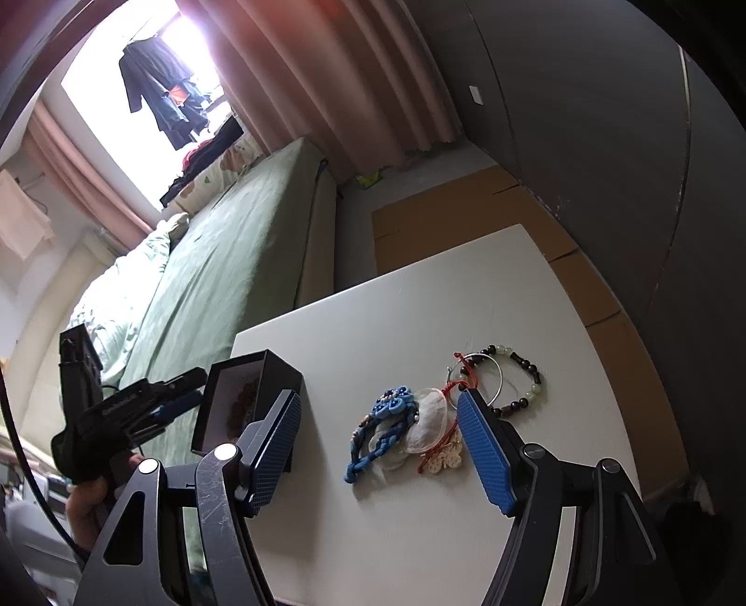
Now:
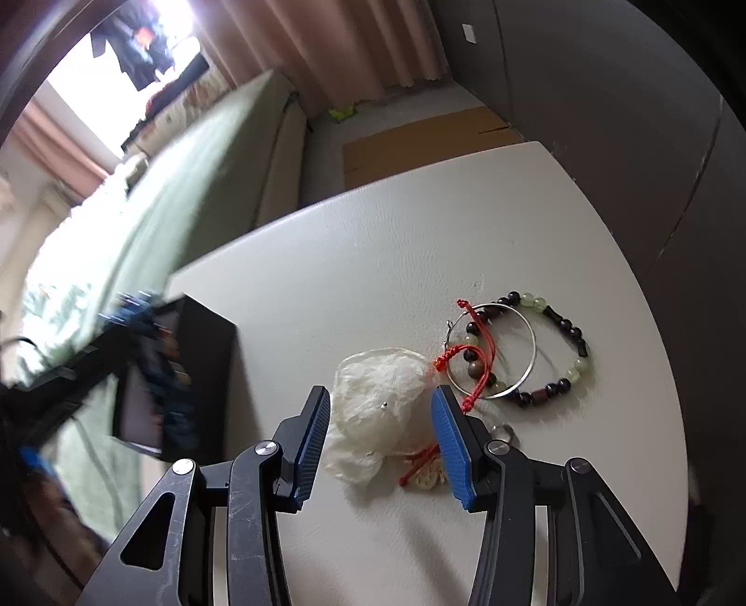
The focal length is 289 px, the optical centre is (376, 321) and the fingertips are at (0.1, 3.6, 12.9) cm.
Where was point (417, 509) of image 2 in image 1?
[429, 490]
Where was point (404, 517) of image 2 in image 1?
[419, 497]
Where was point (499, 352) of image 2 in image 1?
[481, 383]
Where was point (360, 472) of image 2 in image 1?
[391, 464]
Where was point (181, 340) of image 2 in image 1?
[262, 383]
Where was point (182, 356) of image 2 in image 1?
[262, 395]
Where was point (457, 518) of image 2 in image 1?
[454, 497]
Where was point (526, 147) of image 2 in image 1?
[511, 232]
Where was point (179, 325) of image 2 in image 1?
[263, 371]
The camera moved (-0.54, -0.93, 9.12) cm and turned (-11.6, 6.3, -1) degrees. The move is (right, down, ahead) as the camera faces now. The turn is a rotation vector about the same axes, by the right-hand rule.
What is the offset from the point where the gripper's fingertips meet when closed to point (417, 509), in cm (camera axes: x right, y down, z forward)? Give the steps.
In image 1: (429, 490)
Lens distortion: large, but it mostly cancels out here
Without the rotation = (429, 490) rotated by (11.6, -6.3, 1) degrees = (391, 418)
Disparity in y = 418 - 509 = -91 px
Pixels from centre = 418 - 321 = 97 px
Depth = (focal length * move down - pixels from centre * move ahead) / disparity = (289 * (-0.93) - 97 * 9.12) / (-91) = (-268.77 - 884.64) / (-91) = -1153.41 / (-91) = 12.7 cm
Right of the camera ≈ 2.1 cm
Down from the camera ≈ 9.9 cm
From the fingertips = (right, down, depth) - fingertips = (2.1, 9.9, 12.7) - (0.1, 3.6, 12.9) = (2.0, 6.3, -0.2) cm
Is that point where the fingertips would close? no
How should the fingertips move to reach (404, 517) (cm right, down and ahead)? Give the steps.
In image 1: (419, 497)
Lens distortion: large, but it mostly cancels out here
Without the rotation = (419, 497) rotated by (11.6, -6.3, 1) degrees = (382, 424)
Disparity in y = 424 - 517 = -93 px
Pixels from centre = 424 - 321 = 103 px
Depth = (focal length * move down - pixels from centre * move ahead) / disparity = (289 * (-0.93) - 103 * 9.12) / (-93) = (-268.77 - 939.36) / (-93) = -1208.13 / (-93) = 13.0 cm
Right of the camera ≈ 1.5 cm
Down from the camera ≈ 10.7 cm
From the fingertips = (right, down, depth) - fingertips = (1.5, 10.7, 13.0) - (0.1, 3.6, 12.9) = (1.4, 7.1, 0.1) cm
Is that point where the fingertips would close? no
